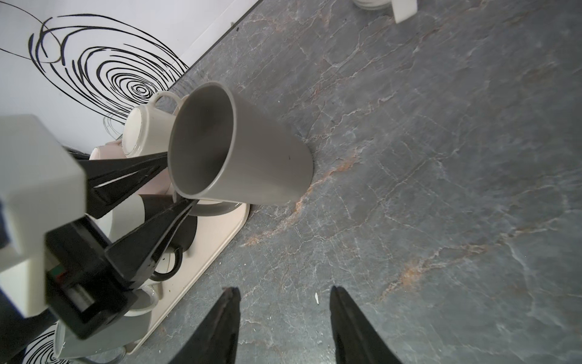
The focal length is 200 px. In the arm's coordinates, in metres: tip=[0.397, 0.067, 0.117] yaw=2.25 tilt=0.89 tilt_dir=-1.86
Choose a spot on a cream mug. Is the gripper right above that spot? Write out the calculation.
Cream mug: pixel (142, 132)
Going straight down, the gripper lands at: (351, 264)
Error right in the picture: about -0.252 m
Error up in the picture: about 0.153 m
Picture right, in the arm's axes = (cos(yaw), sin(yaw)) = (cos(2.25), sin(2.25)) = (-0.628, 0.778)
Picture up, in the arm's axes = (-sin(yaw), cos(yaw)) = (-0.778, -0.628)
Move = error right * picture right + error up * picture up = -0.252 * (-0.628, 0.778) + 0.153 * (-0.778, -0.628) = (0.039, -0.292) m
Target = tip + move = (0.397, 0.067) + (0.039, -0.292) = (0.436, -0.225) m
Length of the move = sqrt(0.039^2 + (-0.292)^2) = 0.295 m
Lined up (within 0.02 m)? 0.295 >= 0.02, so no
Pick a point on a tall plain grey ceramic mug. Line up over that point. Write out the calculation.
Tall plain grey ceramic mug: pixel (261, 158)
Going straight down, the gripper lands at: (351, 264)
Error right in the picture: about -0.034 m
Error up in the picture: about 0.076 m
Picture right, in the arm's axes = (cos(yaw), sin(yaw)) = (cos(2.25), sin(2.25)) = (-0.628, 0.778)
Picture up, in the arm's axes = (-sin(yaw), cos(yaw)) = (-0.778, -0.628)
Move = error right * picture right + error up * picture up = -0.034 * (-0.628, 0.778) + 0.076 * (-0.778, -0.628) = (-0.038, -0.074) m
Target = tip + move = (0.397, 0.067) + (-0.038, -0.074) = (0.359, -0.007) m
Length of the move = sqrt((-0.038)^2 + (-0.074)^2) = 0.083 m
Lined up to begin with (within 0.02 m)? 0.083 >= 0.02, so no
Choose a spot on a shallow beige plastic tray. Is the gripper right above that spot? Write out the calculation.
Shallow beige plastic tray: pixel (220, 240)
Going straight down, the gripper lands at: (351, 264)
Error right in the picture: about -0.175 m
Error up in the picture: about 0.017 m
Picture right, in the arm's axes = (cos(yaw), sin(yaw)) = (cos(2.25), sin(2.25)) = (-0.628, 0.778)
Picture up, in the arm's axes = (-sin(yaw), cos(yaw)) = (-0.778, -0.628)
Move = error right * picture right + error up * picture up = -0.175 * (-0.628, 0.778) + 0.017 * (-0.778, -0.628) = (0.097, -0.147) m
Target = tip + move = (0.397, 0.067) + (0.097, -0.147) = (0.494, -0.080) m
Length of the move = sqrt(0.097^2 + (-0.147)^2) = 0.176 m
Lined up (within 0.02 m)? 0.176 >= 0.02, so no
